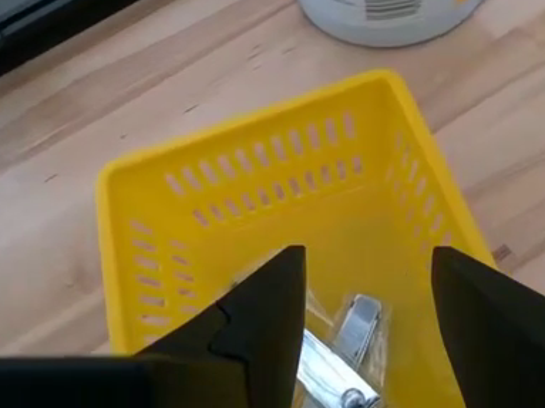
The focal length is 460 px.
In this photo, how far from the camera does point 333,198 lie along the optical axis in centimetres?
20.2

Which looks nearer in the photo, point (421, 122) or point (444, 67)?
point (421, 122)

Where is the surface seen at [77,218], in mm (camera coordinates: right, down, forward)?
(-93, 7, 235)

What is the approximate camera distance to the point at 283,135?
170 millimetres

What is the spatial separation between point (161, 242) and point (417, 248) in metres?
0.100

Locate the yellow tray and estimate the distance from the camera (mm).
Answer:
[255,130], 165 mm

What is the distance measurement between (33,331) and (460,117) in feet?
0.706

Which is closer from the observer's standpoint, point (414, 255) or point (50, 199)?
point (414, 255)

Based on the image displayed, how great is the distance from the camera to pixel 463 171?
19.6 centimetres

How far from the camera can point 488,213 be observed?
0.186 meters

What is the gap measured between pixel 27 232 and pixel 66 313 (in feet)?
0.162

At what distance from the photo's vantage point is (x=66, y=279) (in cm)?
22.3

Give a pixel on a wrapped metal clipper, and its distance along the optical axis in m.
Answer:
[347, 356], 0.170 m

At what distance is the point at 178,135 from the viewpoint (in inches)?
9.44

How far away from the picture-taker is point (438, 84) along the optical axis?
0.707ft

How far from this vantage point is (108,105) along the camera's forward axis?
258 mm

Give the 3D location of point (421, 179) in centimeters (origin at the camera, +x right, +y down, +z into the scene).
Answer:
(5.1, -0.8, 15.2)

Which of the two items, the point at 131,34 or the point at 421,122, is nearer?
the point at 421,122
